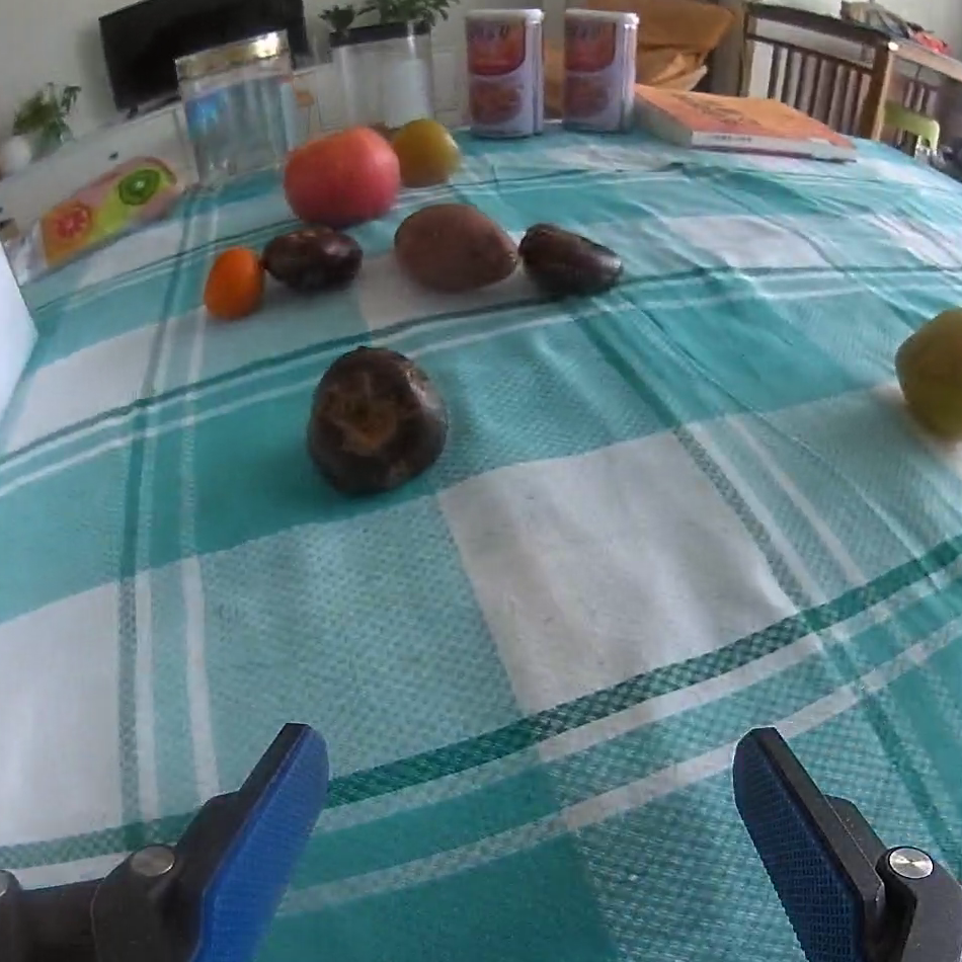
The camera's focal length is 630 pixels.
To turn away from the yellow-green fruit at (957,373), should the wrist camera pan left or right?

Left.

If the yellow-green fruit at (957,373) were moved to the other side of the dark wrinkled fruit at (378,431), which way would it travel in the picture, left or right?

Left.

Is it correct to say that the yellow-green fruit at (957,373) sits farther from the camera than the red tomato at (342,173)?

No.

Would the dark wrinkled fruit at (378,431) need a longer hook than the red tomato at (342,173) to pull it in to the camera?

No.

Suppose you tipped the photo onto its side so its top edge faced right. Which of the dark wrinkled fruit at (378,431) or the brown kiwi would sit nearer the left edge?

The dark wrinkled fruit.

